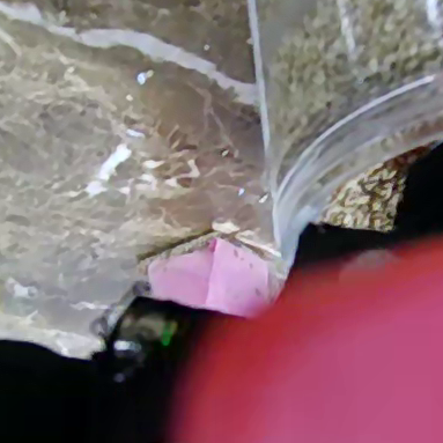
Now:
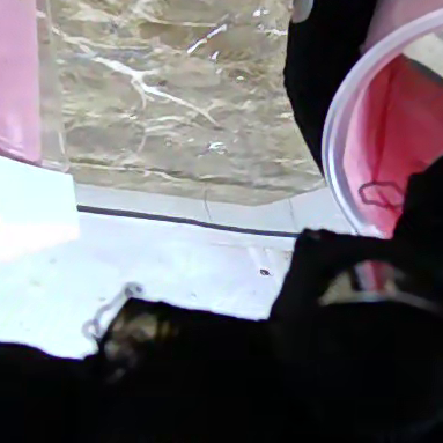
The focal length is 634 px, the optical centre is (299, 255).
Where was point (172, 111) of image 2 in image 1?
hidden
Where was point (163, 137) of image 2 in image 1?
hidden
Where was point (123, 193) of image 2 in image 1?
hidden
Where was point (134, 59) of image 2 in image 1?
hidden
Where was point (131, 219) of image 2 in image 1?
hidden
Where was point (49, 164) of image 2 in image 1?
out of view
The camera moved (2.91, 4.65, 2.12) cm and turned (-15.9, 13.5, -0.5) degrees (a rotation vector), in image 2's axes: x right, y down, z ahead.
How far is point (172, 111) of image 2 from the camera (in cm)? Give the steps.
Match in image 1: hidden, so can't triangulate
Estimated depth ≈ 51.2 cm
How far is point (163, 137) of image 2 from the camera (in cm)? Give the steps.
Match in image 1: hidden, so can't triangulate
Estimated depth ≈ 57.2 cm
